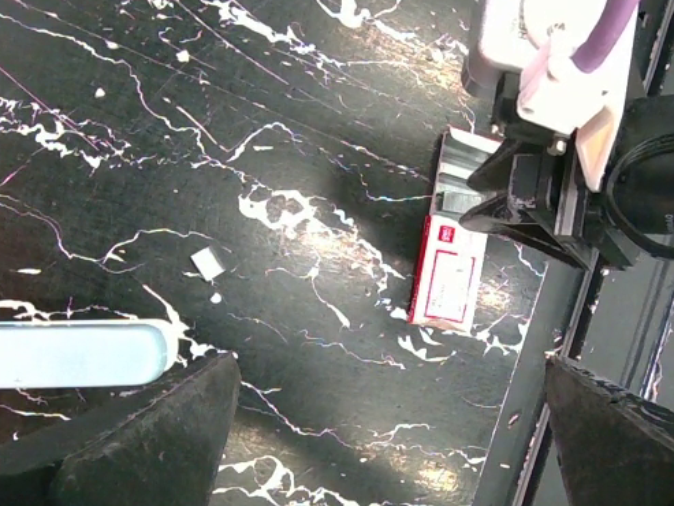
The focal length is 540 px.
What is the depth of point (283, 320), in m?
0.317
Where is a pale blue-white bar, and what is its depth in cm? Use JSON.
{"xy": [66, 353], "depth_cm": 24.3}
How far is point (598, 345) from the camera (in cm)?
37.5
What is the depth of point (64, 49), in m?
0.280
